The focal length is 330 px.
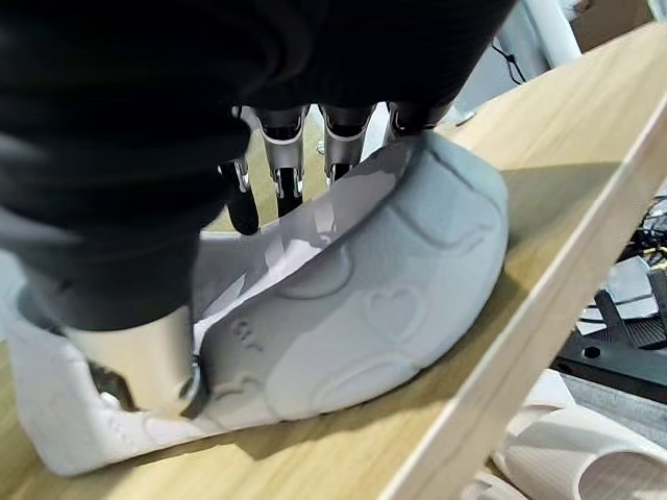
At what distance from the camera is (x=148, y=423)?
0.315ft

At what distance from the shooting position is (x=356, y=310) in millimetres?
77

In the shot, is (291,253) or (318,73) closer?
(318,73)

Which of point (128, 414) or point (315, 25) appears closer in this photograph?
point (315, 25)

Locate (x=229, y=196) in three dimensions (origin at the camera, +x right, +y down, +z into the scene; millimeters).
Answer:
(-18, -14, 66)

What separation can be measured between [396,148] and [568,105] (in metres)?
0.11

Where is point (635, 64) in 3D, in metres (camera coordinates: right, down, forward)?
(0.136, -0.087, 0.138)

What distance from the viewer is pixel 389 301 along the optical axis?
77 millimetres

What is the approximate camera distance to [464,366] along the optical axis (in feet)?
0.25

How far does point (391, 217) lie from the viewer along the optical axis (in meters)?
0.08

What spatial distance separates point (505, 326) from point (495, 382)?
0.01 m

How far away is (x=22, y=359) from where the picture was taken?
113 millimetres

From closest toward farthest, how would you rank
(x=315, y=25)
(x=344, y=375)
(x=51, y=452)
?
1. (x=315, y=25)
2. (x=344, y=375)
3. (x=51, y=452)

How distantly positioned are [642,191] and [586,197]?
21mm

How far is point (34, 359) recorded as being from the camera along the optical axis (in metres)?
0.11

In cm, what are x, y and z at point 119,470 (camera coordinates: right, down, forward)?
(-6.9, 7.2, 11.5)

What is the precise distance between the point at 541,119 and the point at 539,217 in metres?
0.08

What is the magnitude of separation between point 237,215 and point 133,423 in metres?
0.11

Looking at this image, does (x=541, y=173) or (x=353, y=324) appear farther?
(x=541, y=173)

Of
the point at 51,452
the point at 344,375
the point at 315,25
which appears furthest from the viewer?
the point at 51,452

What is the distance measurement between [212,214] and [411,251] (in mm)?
45

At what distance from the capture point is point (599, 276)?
0.09 m

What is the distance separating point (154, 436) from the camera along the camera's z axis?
0.316 feet
